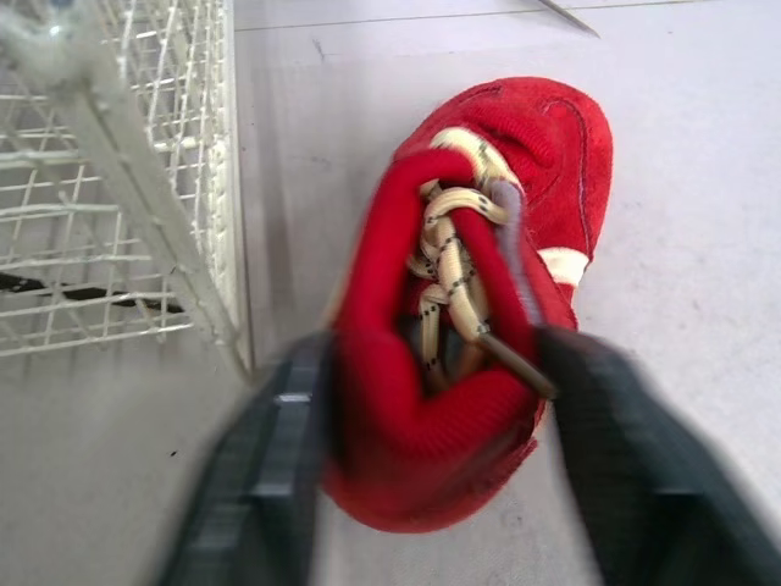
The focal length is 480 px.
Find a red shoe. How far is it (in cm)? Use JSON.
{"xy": [421, 458], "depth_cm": 7.5}
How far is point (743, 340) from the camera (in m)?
0.159
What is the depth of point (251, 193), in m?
0.182
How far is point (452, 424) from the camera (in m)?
0.076
